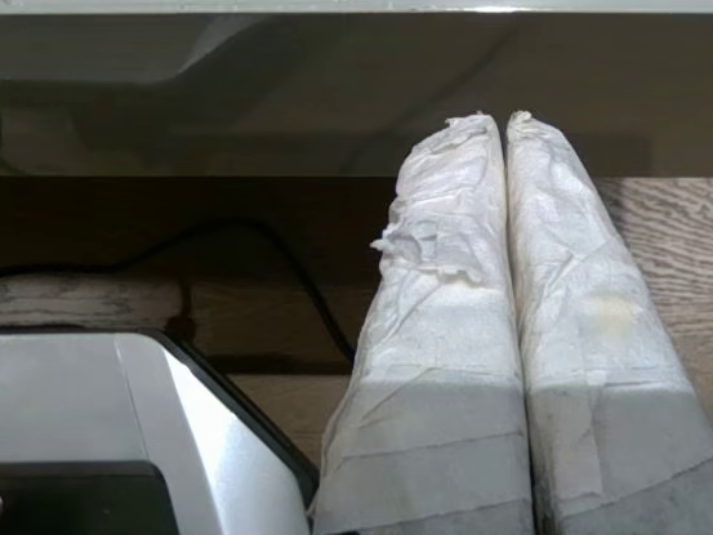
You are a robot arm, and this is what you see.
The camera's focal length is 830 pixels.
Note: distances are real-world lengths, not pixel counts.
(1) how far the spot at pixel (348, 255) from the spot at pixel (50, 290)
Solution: roughly 12.2 in
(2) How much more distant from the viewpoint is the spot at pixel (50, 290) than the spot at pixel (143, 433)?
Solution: roughly 11.1 in
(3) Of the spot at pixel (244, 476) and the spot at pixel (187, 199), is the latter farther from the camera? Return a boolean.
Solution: true
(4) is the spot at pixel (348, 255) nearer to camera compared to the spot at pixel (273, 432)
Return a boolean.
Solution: false
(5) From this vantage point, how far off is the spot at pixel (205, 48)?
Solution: roughly 11.9 in
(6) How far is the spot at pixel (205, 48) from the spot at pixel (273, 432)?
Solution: roughly 15.0 in
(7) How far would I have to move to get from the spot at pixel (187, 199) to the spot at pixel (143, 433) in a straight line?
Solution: roughly 13.3 in
